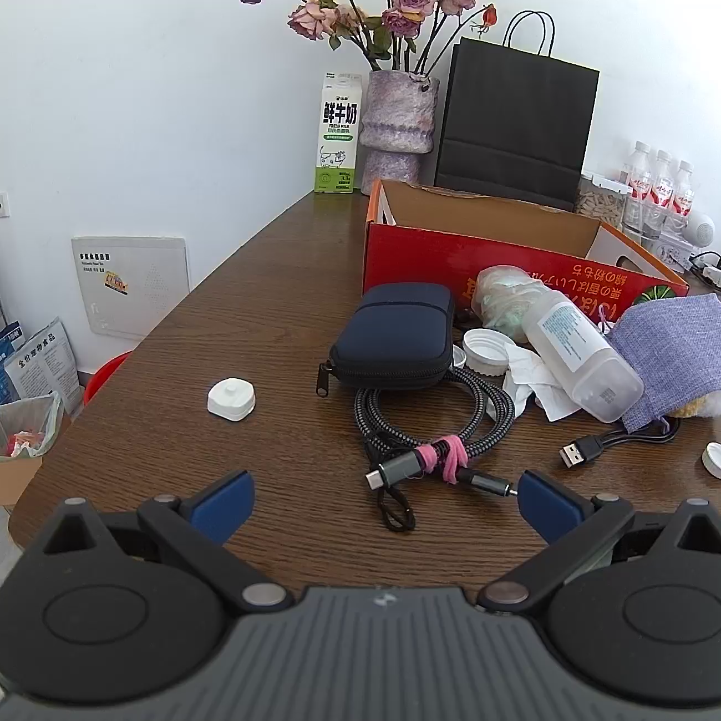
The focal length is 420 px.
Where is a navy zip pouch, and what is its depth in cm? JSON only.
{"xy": [394, 341], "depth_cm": 23.9}
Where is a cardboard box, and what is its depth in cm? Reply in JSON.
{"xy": [422, 234], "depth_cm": 32.3}
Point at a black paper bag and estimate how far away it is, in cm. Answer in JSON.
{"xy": [517, 111], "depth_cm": 58.7}
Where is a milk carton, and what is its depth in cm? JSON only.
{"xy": [341, 89], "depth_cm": 60.8}
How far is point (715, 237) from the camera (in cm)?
73.1
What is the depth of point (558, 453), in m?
0.233
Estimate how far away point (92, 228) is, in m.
0.889
